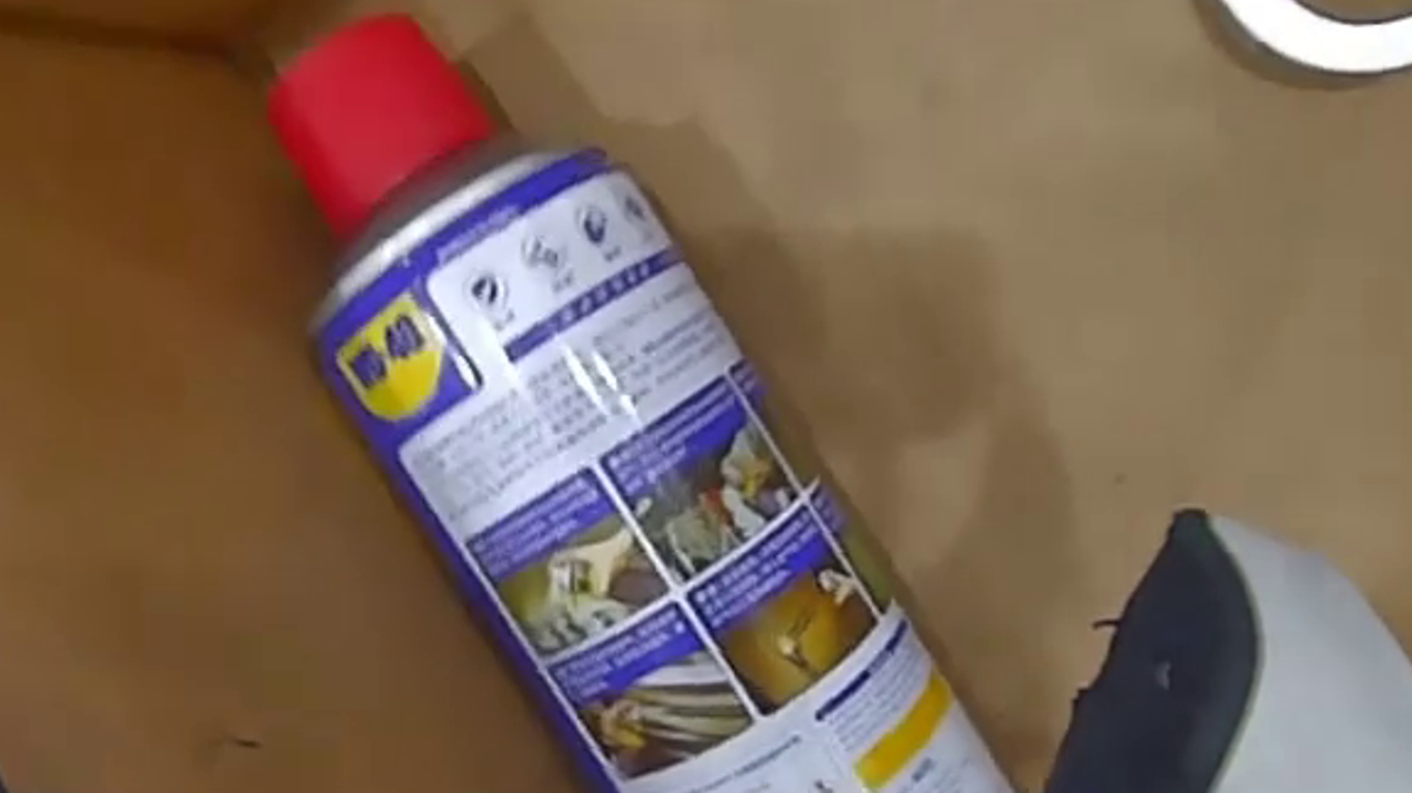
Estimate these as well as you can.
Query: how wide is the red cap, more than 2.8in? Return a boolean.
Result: false
